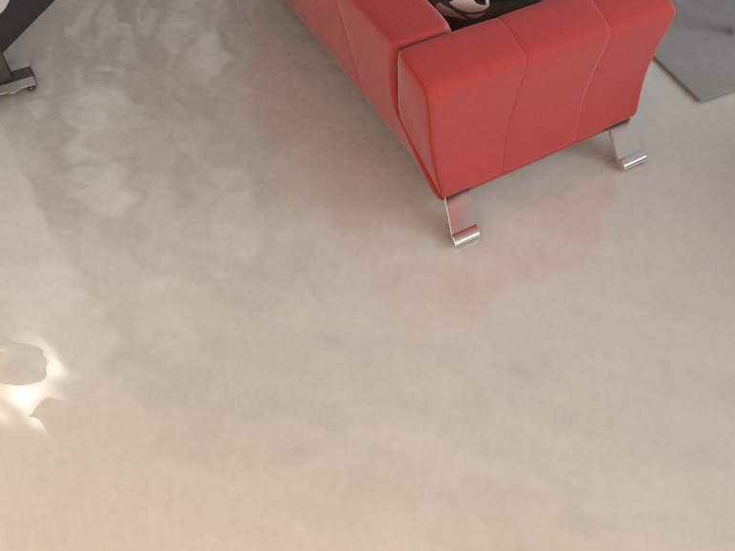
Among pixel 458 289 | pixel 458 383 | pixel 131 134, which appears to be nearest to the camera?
pixel 458 383

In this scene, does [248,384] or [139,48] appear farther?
[139,48]

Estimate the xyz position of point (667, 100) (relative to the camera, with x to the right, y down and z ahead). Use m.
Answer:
(1.16, -0.68, 3.31)

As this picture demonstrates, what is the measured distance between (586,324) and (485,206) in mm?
572

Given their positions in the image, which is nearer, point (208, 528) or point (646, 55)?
point (208, 528)

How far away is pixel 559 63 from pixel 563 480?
123 cm

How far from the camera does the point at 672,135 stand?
3199 mm

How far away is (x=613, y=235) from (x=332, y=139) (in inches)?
43.1

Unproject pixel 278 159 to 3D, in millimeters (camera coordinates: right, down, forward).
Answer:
(-339, -441, 3186)

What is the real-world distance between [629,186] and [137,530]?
2011 millimetres

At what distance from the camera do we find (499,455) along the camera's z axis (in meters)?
2.46

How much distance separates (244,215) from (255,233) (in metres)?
0.10

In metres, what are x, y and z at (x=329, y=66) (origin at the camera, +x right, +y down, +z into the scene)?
(-0.16, -0.87, 3.50)

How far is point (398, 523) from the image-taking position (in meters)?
2.34

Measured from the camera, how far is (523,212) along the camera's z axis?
2996 mm

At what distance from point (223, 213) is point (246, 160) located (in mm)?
272

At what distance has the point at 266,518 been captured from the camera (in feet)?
7.75

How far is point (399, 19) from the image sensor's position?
2490 millimetres

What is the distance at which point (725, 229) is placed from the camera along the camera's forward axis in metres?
2.92

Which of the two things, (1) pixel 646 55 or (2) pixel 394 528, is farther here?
(1) pixel 646 55

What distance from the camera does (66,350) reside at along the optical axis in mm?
2703

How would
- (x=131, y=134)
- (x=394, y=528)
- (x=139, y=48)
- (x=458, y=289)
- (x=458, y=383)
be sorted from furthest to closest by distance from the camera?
(x=139, y=48)
(x=131, y=134)
(x=458, y=289)
(x=458, y=383)
(x=394, y=528)

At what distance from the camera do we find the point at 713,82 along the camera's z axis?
334 cm
